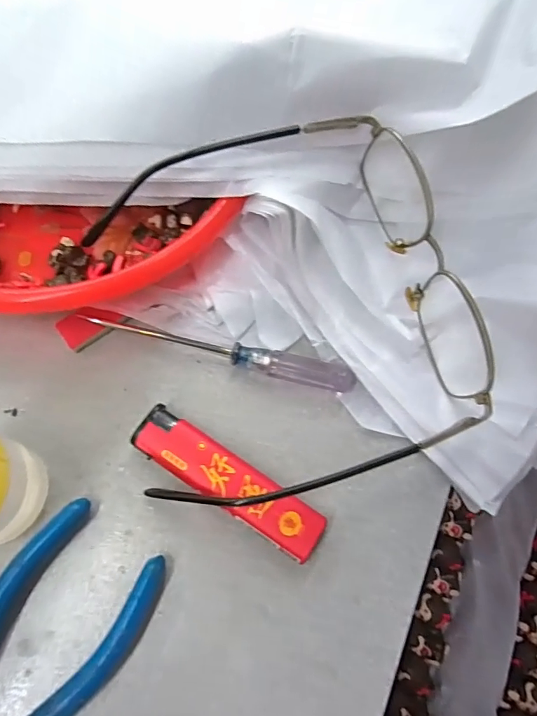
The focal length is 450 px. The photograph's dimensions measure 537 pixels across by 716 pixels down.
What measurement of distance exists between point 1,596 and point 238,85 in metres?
0.205

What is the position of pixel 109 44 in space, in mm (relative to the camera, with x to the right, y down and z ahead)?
(-67, -132, 188)

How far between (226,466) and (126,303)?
0.277ft

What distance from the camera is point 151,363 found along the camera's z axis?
0.192 m

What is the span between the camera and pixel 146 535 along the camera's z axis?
0.543 ft

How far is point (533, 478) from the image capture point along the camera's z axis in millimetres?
393

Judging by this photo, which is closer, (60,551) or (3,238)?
(60,551)

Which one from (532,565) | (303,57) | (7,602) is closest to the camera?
(7,602)

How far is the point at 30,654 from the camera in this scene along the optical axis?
0.150 m

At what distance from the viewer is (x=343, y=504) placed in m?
0.174

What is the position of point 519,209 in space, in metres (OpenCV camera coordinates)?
(0.122, -0.073, 0.218)

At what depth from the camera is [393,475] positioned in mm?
179

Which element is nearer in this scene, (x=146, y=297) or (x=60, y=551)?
(x=60, y=551)

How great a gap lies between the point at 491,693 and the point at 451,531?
0.113 meters

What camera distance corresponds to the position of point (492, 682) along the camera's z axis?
332mm

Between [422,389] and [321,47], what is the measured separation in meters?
0.146

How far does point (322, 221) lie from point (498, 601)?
0.337m

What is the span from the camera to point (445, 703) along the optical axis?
1.058 ft

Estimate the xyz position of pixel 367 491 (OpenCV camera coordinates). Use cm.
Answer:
(3.9, 5.3, 17.7)

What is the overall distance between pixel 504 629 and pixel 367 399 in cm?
28.4

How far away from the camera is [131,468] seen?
175 millimetres

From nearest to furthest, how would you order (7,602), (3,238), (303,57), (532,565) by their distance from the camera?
(7,602)
(303,57)
(3,238)
(532,565)
